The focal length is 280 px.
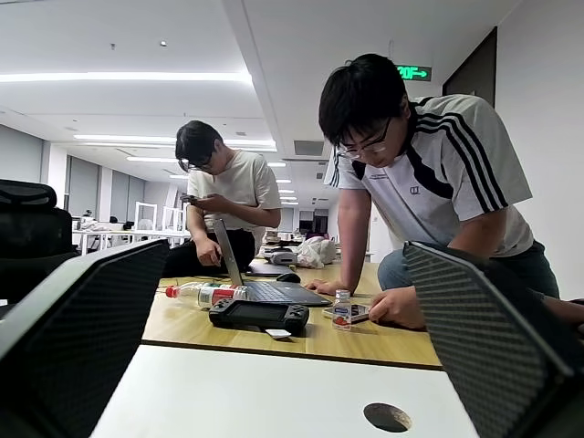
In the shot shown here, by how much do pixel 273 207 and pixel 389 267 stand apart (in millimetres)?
736

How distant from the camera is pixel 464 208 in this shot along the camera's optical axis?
28.08 inches

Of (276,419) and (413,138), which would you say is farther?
(413,138)

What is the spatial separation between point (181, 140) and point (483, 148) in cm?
109.3

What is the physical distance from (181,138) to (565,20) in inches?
92.47

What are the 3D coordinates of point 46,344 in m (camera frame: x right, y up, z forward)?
(-0.045, -0.020, 0.050)

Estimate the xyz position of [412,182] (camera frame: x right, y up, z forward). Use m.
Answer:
(0.348, 0.153, 0.806)

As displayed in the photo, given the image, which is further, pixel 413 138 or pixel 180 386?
pixel 413 138

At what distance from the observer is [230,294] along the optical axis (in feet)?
2.173

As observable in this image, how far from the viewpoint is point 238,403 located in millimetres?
318

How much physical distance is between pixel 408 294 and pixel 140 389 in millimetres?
524

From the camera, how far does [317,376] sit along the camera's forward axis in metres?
0.383

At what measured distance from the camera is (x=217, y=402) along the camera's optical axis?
31.8 centimetres

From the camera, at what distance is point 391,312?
0.610 m

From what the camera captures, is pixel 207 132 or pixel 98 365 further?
pixel 207 132

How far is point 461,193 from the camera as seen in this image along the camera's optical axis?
715 millimetres

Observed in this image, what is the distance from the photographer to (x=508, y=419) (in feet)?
0.171
